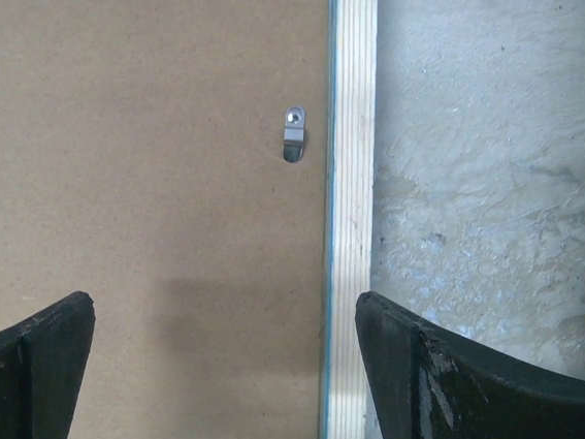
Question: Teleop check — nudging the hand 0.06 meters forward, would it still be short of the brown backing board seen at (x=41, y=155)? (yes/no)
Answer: yes

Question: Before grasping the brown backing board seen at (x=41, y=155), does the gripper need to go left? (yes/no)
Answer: yes

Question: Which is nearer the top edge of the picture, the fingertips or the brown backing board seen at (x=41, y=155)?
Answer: the brown backing board seen at (x=41, y=155)

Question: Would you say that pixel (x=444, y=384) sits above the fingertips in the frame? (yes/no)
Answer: no

